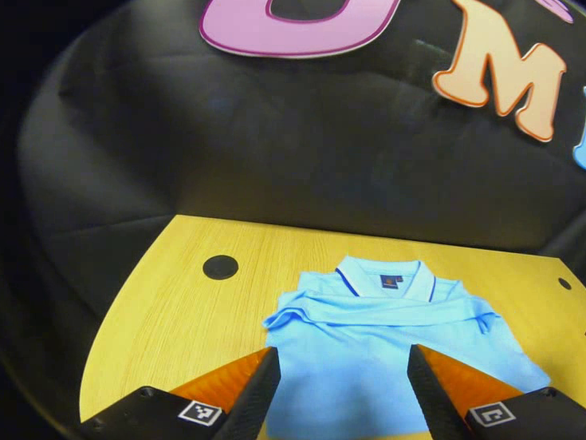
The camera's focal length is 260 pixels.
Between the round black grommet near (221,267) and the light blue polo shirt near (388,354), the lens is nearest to the light blue polo shirt.
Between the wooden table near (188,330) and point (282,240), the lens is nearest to the wooden table near (188,330).
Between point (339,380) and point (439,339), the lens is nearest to point (339,380).
